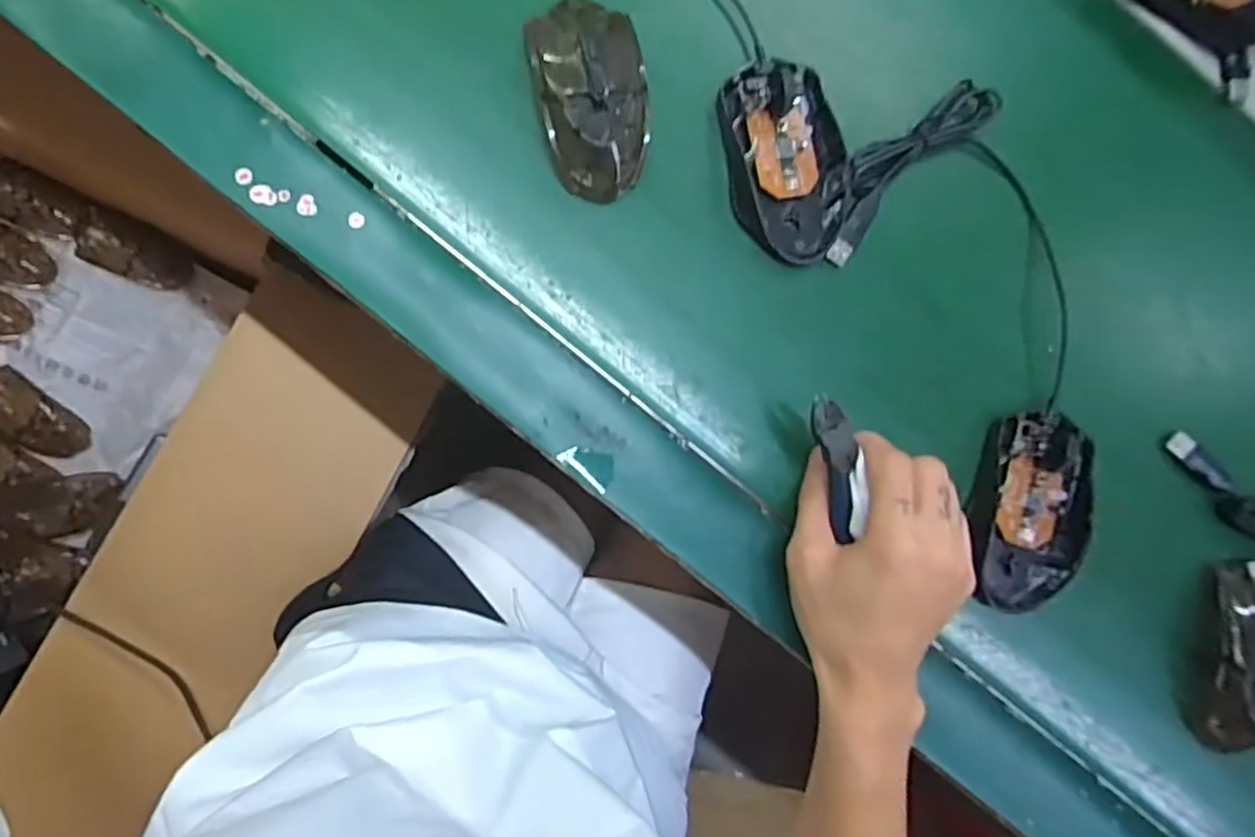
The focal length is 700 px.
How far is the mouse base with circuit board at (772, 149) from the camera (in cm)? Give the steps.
Edges: (769, 58), (803, 267)
Physical span ≈ 11.9 cm
Span in pixels = √((803 − 769)² + (267 − 58)²) = 212 px
Depth = focal length × physical span / span in pixels = 700 × 11.9 / 212 = 39.3 cm
